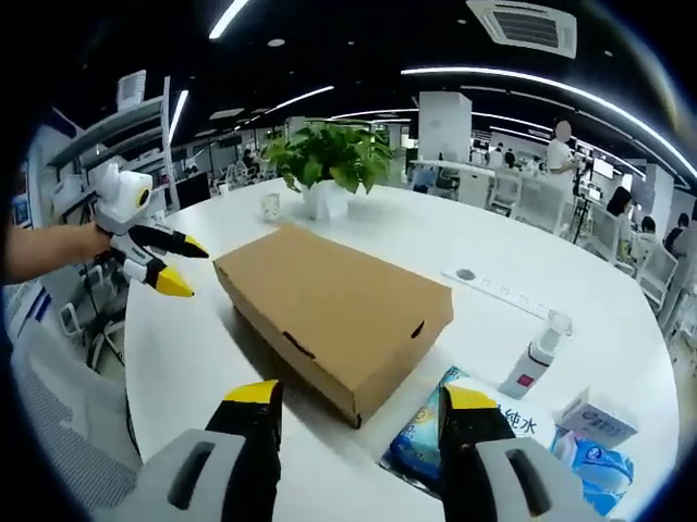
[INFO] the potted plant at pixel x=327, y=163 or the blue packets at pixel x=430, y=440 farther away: potted plant
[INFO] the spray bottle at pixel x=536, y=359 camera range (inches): 6.1
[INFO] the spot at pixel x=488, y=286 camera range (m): 0.388
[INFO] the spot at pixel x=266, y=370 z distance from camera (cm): 25.1
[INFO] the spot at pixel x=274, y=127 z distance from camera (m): 5.494
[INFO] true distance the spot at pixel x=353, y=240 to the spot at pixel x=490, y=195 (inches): 112.5
